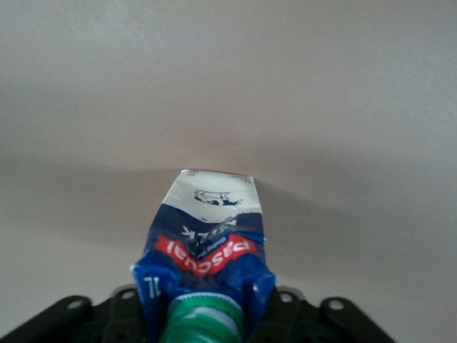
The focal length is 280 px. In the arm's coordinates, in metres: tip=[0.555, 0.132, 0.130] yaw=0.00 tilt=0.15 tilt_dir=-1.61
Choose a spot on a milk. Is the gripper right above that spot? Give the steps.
Milk: at (206, 244)
Spot straight below the gripper: (219, 196)
Gap right in the image ≈ -0.001 m
Gap up in the image ≈ 0.027 m, after correcting for the viewing angle (in raw pixels, the point is below the landing spot)
Image right, in the arm's axes = (cos(yaw), sin(yaw)) = (cos(0.00), sin(0.00)) = (1.000, 0.000)
Image up, in the arm's axes = (-sin(yaw), cos(yaw)) = (0.000, 1.000)
Move = gap right × image right + gap up × image up = -0.001 × (1.000, 0.000) + 0.027 × (0.000, 1.000) = (-0.001, 0.027) m
Target = tip + move = (0.555, 0.132) + (-0.001, 0.027) = (0.554, 0.159) m
Length of the move = √((-0.001)² + 0.027²) = 0.027 m
Lined up (within 0.02 m)? 0.027 ≥ 0.02, so no
